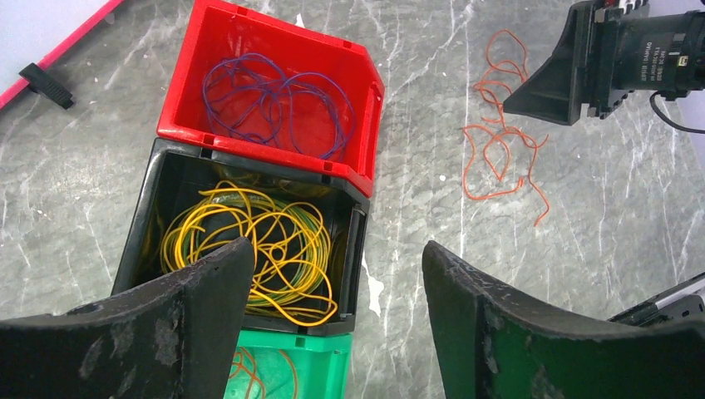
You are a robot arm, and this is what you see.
[INFO] the black bin near (137, 225) lateral offset from the jaws (mm; positive means right): -134
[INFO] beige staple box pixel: Not visible.
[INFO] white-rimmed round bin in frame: False.
[INFO] red bin pixel: (367, 125)
